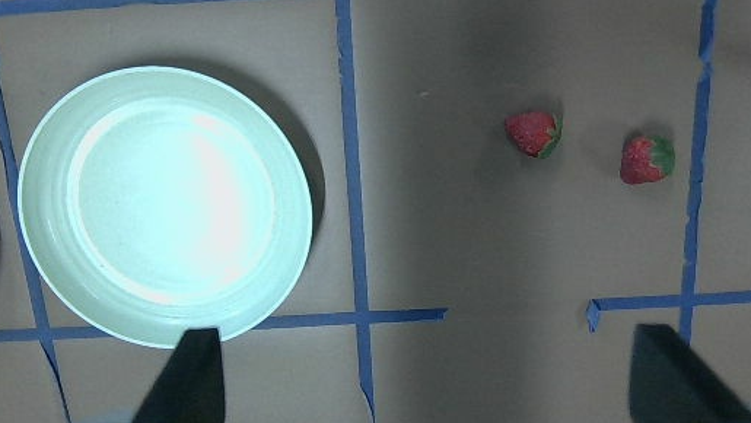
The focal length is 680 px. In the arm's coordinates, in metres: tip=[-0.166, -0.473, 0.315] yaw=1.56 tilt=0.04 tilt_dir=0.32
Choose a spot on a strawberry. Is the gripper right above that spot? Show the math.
Strawberry: at (534, 132)
Going straight down, the gripper lands at: (398, 125)
Offset right in the image ≈ 0.087 m
Offset up in the image ≈ -0.001 m
Image right, in the arm's axes = (cos(yaw), sin(yaw)) = (cos(1.56), sin(1.56)) = (0.011, 1.000)
Image up, in the arm's axes = (-sin(yaw), cos(yaw)) = (-1.000, 0.011)
Move = offset right × image right + offset up × image up = 0.087 × (0.011, 1.000) + (-0.001) × (-1.000, 0.011) = (0.002, 0.087) m
Target = tip + move = (-0.166, -0.473) + (0.002, 0.087) = (-0.164, -0.386) m
Distance to move = √(0.002² + 0.087²) = 0.087 m
Lined up (within 0.02 m)? 0.087 ≥ 0.02, so no
